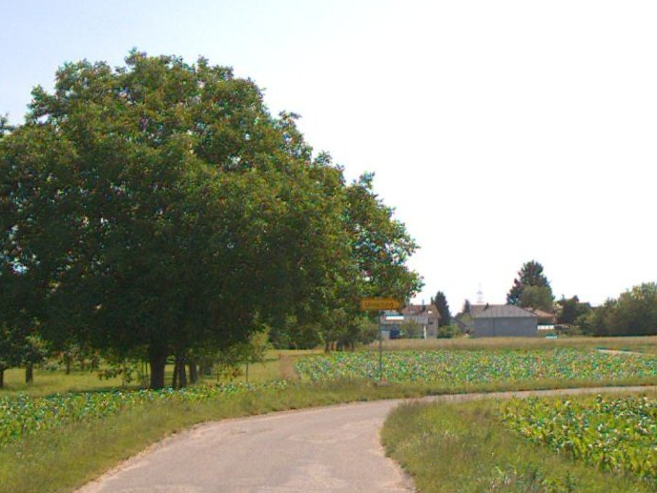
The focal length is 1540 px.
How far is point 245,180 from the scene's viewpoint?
5622cm

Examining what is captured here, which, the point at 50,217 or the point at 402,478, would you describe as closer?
the point at 402,478

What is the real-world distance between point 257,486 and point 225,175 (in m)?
42.3

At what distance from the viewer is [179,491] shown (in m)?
16.4

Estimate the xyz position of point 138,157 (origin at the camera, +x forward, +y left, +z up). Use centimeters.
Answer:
(5355, 660, 290)

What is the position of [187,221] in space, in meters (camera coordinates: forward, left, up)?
(53.42, 4.91, 0.80)

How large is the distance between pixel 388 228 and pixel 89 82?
1337 centimetres

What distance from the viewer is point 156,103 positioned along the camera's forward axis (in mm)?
57084

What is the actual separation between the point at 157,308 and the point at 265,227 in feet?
15.9

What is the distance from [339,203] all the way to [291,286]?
828cm

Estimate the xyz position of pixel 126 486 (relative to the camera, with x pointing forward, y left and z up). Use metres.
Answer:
(17.34, 2.30, -2.60)

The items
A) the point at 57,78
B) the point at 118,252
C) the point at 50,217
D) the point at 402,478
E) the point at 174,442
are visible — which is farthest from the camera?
the point at 57,78

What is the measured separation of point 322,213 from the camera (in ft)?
181

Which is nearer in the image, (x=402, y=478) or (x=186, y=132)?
(x=402, y=478)

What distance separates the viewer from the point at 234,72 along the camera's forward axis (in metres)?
61.5

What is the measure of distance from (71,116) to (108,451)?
40028 mm

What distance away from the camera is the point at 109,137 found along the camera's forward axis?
5428 centimetres

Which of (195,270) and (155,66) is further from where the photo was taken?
(155,66)

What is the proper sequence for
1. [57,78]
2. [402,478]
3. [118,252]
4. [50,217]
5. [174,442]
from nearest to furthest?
[402,478] → [174,442] → [118,252] → [50,217] → [57,78]

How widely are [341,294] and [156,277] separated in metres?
6.94

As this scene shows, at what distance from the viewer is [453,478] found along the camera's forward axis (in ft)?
51.3

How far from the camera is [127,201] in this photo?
182 ft

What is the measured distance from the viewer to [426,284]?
206ft
